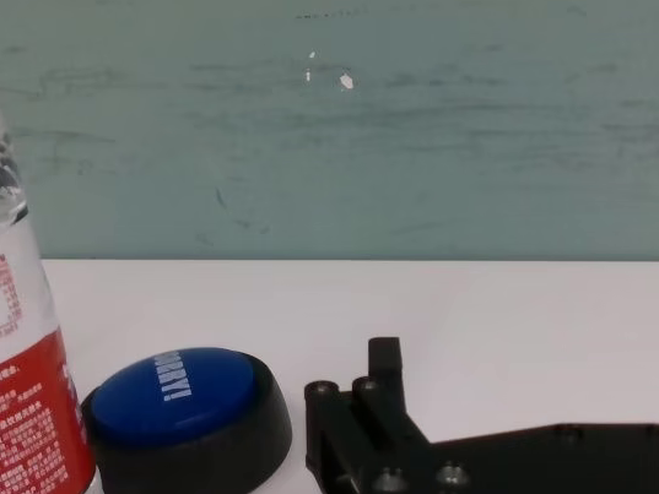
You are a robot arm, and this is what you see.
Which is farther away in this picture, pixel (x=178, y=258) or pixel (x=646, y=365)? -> Pixel (x=178, y=258).
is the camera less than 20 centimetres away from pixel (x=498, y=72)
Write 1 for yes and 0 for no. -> 0
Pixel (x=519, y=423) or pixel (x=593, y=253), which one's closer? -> Pixel (x=519, y=423).
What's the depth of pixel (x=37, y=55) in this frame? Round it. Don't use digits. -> Fifty-four centimetres.
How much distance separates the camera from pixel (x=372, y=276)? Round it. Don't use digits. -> Forty-nine centimetres.
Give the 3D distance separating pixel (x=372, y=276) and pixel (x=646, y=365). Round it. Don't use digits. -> Nineteen centimetres.
